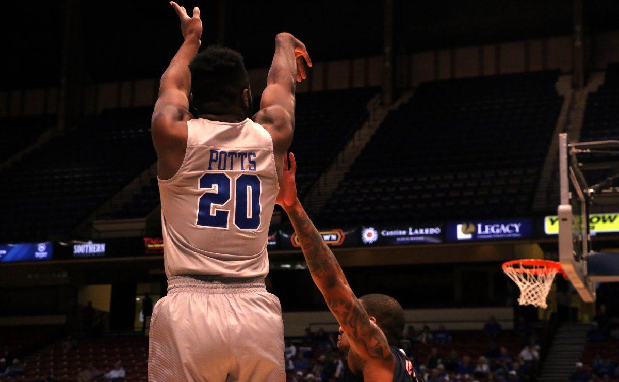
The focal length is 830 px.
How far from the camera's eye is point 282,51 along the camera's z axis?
292 cm

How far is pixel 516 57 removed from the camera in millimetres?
25391

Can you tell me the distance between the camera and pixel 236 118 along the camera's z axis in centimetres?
255

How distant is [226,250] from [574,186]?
950 centimetres

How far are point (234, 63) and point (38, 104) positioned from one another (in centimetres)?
2860

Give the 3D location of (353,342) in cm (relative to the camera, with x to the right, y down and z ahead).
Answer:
(16, 53, 294)

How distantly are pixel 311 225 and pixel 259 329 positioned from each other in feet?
1.98

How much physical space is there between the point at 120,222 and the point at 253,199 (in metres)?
19.4

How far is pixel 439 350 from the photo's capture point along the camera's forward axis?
59.0 ft

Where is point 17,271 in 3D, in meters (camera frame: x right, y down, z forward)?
(-7.97, 2.19, 22.78)

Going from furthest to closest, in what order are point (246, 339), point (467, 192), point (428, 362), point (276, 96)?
point (467, 192)
point (428, 362)
point (276, 96)
point (246, 339)

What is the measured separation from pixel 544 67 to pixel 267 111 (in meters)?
23.8

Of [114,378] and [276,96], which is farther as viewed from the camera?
[114,378]

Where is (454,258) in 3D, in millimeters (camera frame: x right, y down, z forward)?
(3600, 1688, 20734)

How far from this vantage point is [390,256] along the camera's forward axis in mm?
21203

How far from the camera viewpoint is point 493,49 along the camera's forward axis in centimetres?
2553

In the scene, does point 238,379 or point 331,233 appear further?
point 331,233

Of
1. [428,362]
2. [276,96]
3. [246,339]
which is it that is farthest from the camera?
[428,362]

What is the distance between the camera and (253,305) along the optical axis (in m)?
2.40

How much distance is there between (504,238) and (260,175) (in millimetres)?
15837

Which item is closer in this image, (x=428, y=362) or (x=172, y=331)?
(x=172, y=331)

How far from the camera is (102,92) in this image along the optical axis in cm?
2914

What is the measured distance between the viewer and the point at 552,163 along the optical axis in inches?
802
